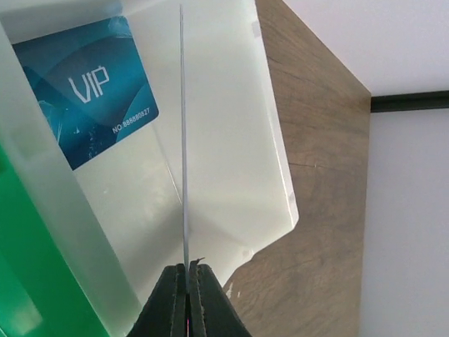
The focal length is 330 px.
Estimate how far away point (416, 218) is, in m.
0.644
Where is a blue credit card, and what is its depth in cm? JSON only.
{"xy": [85, 73], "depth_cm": 14.3}
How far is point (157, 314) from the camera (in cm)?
6.3
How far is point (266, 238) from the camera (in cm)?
19.5
